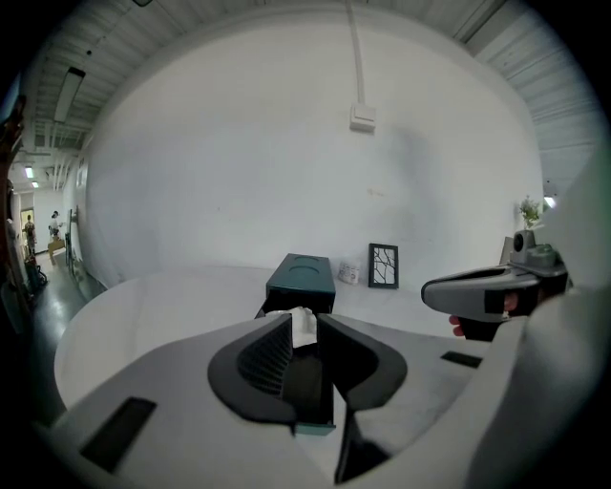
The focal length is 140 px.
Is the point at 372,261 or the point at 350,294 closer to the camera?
the point at 350,294

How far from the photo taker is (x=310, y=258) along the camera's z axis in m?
0.485

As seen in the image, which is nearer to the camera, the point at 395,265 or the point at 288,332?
the point at 288,332

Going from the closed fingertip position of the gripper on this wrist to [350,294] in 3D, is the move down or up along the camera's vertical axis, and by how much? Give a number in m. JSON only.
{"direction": "down", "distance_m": 0.098}

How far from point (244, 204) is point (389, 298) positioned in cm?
57.7

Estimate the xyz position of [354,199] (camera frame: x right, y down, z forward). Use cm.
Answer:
(16.6, -15.3, 46.5)

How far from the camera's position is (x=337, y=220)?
48.3 cm

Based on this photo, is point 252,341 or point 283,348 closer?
point 252,341

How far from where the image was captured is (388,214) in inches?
18.35

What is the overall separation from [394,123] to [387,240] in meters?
0.448

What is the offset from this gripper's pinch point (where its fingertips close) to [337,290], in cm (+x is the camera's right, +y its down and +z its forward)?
(8.9, 9.0, 31.5)

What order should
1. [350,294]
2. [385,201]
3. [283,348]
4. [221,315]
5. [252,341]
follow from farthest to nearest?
[385,201] > [350,294] > [221,315] > [283,348] > [252,341]

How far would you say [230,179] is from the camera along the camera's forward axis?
1.557 feet

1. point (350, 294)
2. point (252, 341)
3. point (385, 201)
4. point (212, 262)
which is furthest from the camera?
point (212, 262)

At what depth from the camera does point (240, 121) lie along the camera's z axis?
1.400 feet

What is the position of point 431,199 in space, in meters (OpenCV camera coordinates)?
(0.485, -0.174, 0.442)

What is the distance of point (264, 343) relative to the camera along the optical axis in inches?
2.98

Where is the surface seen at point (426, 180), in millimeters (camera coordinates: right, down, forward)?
(460, -245, 429)

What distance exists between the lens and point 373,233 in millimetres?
482

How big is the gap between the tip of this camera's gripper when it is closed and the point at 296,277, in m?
0.233

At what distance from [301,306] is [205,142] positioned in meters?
0.695

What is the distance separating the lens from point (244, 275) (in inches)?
18.31

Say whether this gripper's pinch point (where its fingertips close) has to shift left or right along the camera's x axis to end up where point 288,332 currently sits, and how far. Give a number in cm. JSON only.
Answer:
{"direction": "left", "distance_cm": 2.1}

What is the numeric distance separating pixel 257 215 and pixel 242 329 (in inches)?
18.22

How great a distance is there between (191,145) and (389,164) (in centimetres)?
80.3

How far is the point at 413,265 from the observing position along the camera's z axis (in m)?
0.489

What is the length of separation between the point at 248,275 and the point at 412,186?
0.670 m
